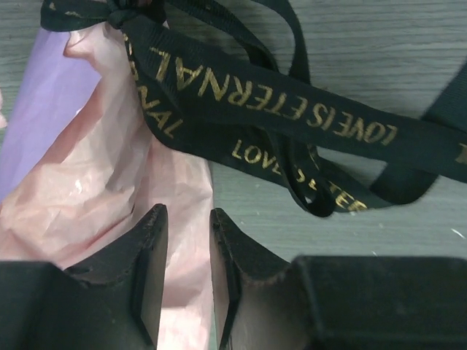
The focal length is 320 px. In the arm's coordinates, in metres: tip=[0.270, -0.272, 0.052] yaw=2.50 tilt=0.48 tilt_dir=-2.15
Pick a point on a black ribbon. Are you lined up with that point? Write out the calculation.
Black ribbon: at (244, 116)
Spot straight below the gripper: (188, 191)
Error right in the image ≈ 0.021 m
Error up in the image ≈ 0.052 m
Image right, in the arm's axes = (cos(yaw), sin(yaw)) = (cos(2.50), sin(2.50)) = (-0.801, 0.598)
Image up, in the arm's axes = (-sin(yaw), cos(yaw)) = (-0.598, -0.801)
Move = error right × image right + error up × image up = 0.021 × (-0.801, 0.598) + 0.052 × (-0.598, -0.801) = (-0.048, -0.029) m
Target = tip + move = (0.270, -0.272) + (-0.048, -0.029) = (0.222, -0.301) m
Length of the move = √((-0.048)² + (-0.029)²) = 0.056 m
Lined up (within 0.02 m)? 0.056 ≥ 0.02, so no
